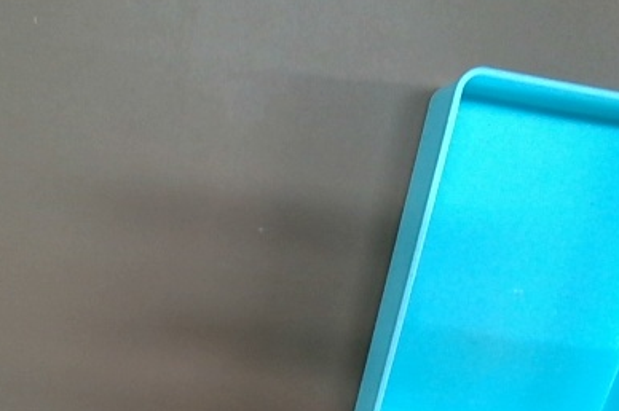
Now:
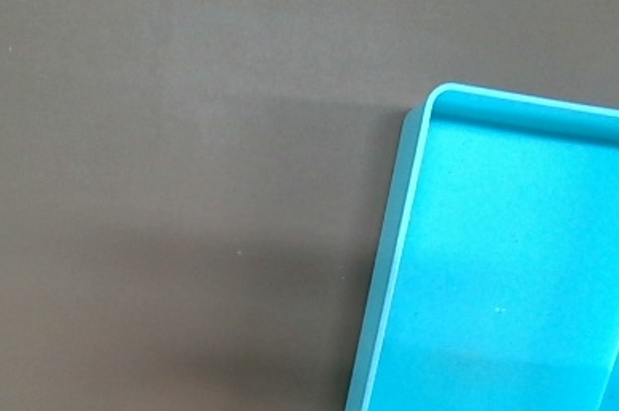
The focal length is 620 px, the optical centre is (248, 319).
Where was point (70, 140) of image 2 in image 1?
[96, 114]
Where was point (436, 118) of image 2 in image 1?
[465, 101]
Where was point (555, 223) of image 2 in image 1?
[578, 207]
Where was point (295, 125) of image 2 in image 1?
[321, 102]
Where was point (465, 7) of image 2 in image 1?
out of view
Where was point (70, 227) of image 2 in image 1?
[94, 200]
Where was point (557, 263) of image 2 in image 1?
[577, 246]
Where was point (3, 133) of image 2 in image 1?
[29, 104]
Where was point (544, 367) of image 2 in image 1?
[559, 348]
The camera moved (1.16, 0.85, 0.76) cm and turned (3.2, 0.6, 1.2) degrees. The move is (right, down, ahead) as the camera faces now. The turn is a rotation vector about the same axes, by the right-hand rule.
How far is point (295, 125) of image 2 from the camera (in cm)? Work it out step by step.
Match in image 1: (321, 102)
Lens distortion: small
Corrected for the turn = (321, 102) rotated by (-3.2, -0.6, -1.2) degrees = (309, 139)
Shift in x = 309 - 295 = 14 px
Pixels from centre = 309 - 248 = 61 px
Depth = (focal length * move right - pixels from centre * move ahead) / shift = (620 * 1.16 - 61 * 0.76) / 14 = (719.2 - 46.36) / 14 = 672.84 / 14 = 48.1 cm
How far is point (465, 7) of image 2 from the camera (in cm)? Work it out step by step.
Match in image 1: out of view, so can't triangulate
Depth: about 45.3 cm
